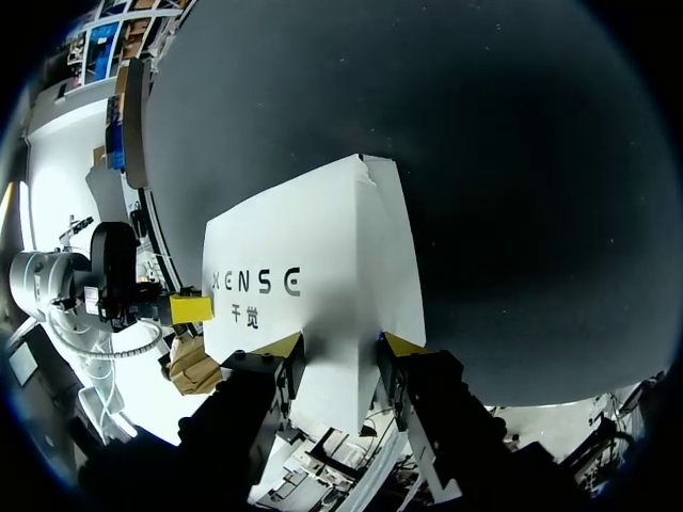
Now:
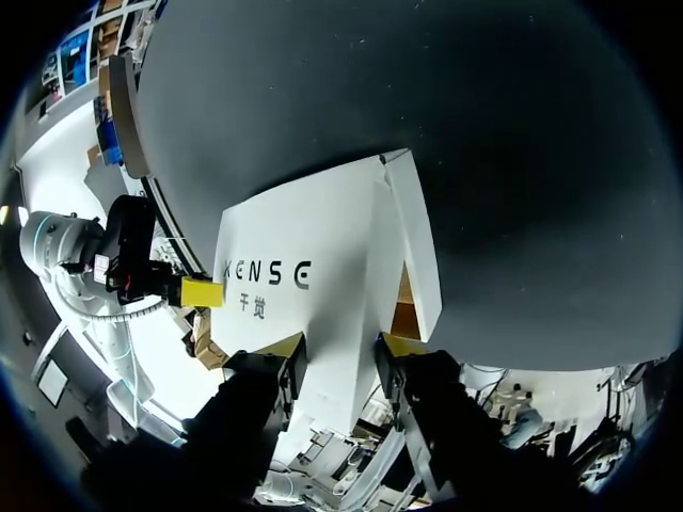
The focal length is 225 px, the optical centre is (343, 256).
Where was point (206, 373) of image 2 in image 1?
[179, 398]
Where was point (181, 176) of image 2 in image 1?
[175, 189]
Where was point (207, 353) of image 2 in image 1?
[182, 377]
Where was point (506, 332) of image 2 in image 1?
[495, 366]
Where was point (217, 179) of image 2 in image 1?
[206, 194]
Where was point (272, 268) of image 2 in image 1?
moved
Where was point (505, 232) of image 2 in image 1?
[494, 251]
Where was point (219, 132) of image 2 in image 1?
[215, 146]
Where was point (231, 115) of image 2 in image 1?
[228, 129]
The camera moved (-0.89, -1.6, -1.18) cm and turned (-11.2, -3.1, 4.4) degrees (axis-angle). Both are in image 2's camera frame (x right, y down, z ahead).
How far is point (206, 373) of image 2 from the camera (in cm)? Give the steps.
Match in image 1: (179, 398)
Lens distortion: too large to triangulate
Depth ≈ 256.8 cm
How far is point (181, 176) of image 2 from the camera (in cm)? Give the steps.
Match in image 1: (175, 189)
Lens distortion: too large to triangulate
Depth ≈ 35.3 cm
